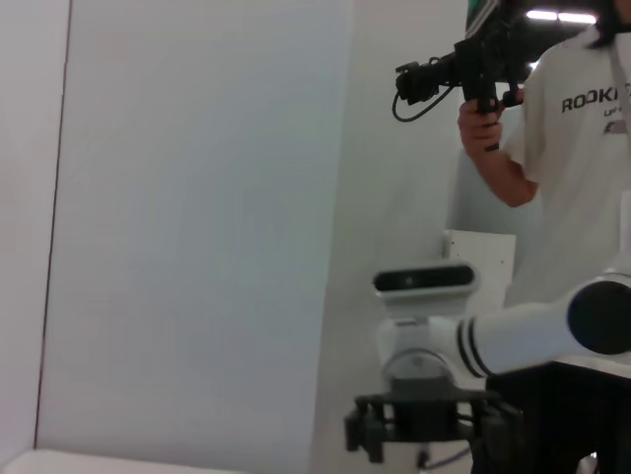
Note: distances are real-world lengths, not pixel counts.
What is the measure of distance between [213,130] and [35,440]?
46.7cm

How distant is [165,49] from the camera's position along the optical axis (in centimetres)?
81.1

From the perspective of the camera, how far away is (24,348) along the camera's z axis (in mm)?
745

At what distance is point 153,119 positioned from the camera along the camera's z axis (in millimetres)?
803

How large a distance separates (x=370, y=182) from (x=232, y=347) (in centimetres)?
101.2

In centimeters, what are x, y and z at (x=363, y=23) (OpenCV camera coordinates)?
(16.5, -65.8, 183.9)

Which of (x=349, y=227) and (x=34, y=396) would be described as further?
(x=349, y=227)

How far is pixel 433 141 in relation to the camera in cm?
176.3

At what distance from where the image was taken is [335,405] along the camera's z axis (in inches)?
64.08

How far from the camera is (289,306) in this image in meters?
0.813

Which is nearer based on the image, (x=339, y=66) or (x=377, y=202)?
(x=339, y=66)

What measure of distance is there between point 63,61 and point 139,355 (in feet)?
1.304

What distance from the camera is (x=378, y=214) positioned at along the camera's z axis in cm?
172.2

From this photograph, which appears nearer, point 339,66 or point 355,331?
point 339,66

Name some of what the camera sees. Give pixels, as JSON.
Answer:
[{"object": "white shirt", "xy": [572, 147]}]

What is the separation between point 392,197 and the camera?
1.734m

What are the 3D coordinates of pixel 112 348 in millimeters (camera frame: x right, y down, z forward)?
(-258, 143, 796)

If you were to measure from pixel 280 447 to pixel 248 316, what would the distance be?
183 millimetres
